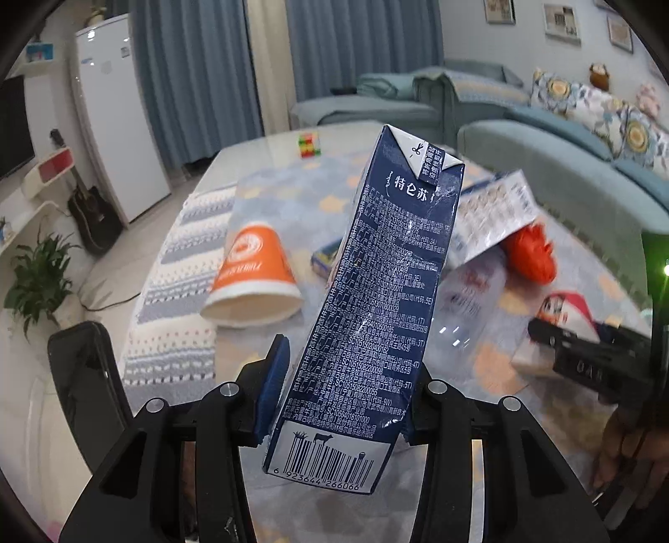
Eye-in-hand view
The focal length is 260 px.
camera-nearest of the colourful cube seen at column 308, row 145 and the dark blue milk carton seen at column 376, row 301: The dark blue milk carton.
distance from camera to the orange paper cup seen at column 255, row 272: 23.2 centimeters.
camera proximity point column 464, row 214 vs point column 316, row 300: Point column 464, row 214.
